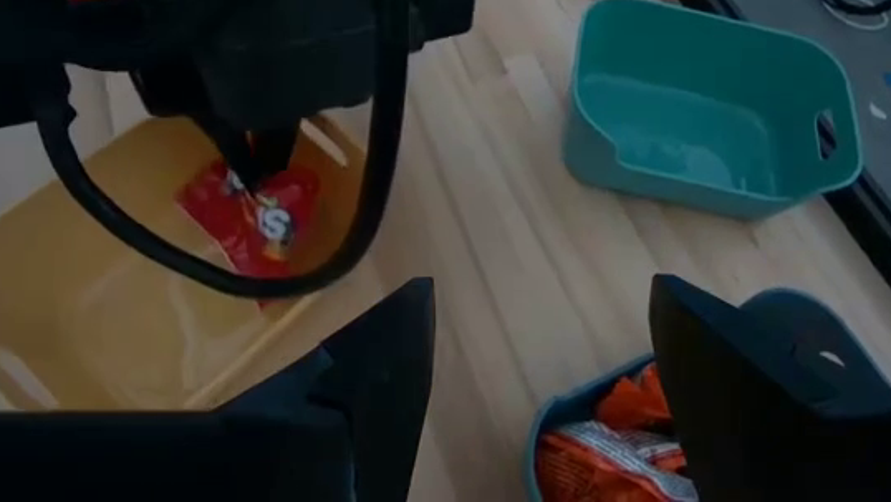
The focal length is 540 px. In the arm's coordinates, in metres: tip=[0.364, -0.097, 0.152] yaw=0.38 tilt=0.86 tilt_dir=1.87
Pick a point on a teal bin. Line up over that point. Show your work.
Teal bin: pixel (704, 90)
Where the gripper would land: (468, 412)
Error right in the image ≈ 0.149 m
Error up in the image ≈ 0.199 m
Image right, in the arm's axes = (cos(yaw), sin(yaw)) = (cos(0.38), sin(0.38)) = (0.929, 0.371)
Image up, in the arm's axes = (-sin(yaw), cos(yaw)) = (-0.371, 0.929)
Move = error right · image right + error up · image up = 0.149 · (0.929, 0.371) + 0.199 · (-0.371, 0.929) = (0.065, 0.240) m
Target = tip + move = (0.364, -0.097) + (0.065, 0.240) = (0.429, 0.143) m
Length of the move = √(0.065² + 0.240²) = 0.249 m
Lined up to begin with (within 0.02 m)? 0.249 ≥ 0.02, so no
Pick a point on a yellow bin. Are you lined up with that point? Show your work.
Yellow bin: pixel (83, 330)
Where the gripper would land: (468, 412)
Error right in the image ≈ -0.178 m
Error up in the image ≈ 0.030 m
Image right, in the arm's axes = (cos(yaw), sin(yaw)) = (cos(0.38), sin(0.38)) = (0.929, 0.371)
Image up, in the arm's axes = (-sin(yaw), cos(yaw)) = (-0.371, 0.929)
Move = error right · image right + error up · image up = -0.178 · (0.929, 0.371) + 0.030 · (-0.371, 0.929) = (-0.176, -0.038) m
Target = tip + move = (0.364, -0.097) + (-0.176, -0.038) = (0.188, -0.135) m
Length of the move = √((-0.176)² + (-0.038)²) = 0.180 m
Lined up (within 0.02 m)? 0.180 ≥ 0.02, so no
